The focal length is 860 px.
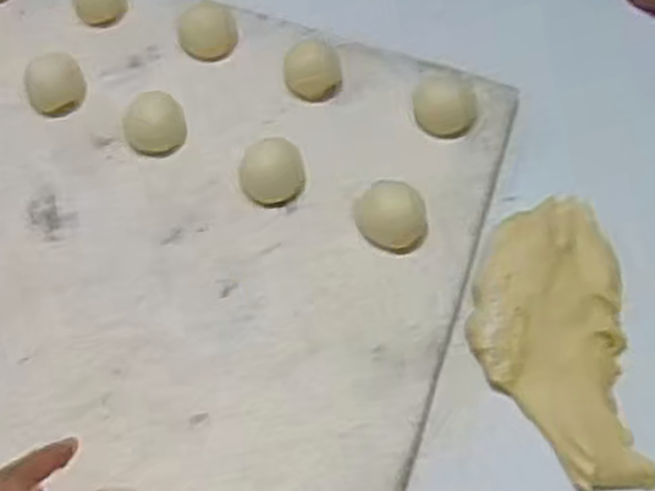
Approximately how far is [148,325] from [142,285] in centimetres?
3.3

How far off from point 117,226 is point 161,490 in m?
0.204

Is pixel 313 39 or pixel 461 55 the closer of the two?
pixel 313 39

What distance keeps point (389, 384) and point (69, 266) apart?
247mm

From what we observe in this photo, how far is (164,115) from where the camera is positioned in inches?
27.08

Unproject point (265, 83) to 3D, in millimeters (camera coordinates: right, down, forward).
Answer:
(-53, -135, 713)

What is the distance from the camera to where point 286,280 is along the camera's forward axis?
2.088 ft

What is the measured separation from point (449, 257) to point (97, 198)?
27.2 cm

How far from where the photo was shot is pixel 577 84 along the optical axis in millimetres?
789

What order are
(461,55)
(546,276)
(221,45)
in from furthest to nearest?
(461,55) > (221,45) > (546,276)

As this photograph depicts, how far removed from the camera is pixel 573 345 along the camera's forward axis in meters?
0.628

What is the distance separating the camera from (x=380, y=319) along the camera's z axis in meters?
0.626

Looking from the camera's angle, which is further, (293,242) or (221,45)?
(221,45)

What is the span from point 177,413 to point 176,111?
9.77 inches

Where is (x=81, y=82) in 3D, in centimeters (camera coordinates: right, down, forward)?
(-20.7, -13.6, 69.7)

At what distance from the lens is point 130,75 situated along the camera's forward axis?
0.719 metres

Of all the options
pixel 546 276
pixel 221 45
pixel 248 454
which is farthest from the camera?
pixel 221 45

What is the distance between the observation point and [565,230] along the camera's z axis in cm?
66.7

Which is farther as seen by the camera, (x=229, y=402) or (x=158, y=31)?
(x=158, y=31)

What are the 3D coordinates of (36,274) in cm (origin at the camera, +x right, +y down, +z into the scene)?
(-21.8, 2.2, 62.4)

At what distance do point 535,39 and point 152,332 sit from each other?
0.447 m

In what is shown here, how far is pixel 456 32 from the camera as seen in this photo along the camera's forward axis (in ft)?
2.697

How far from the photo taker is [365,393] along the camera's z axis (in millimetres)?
598
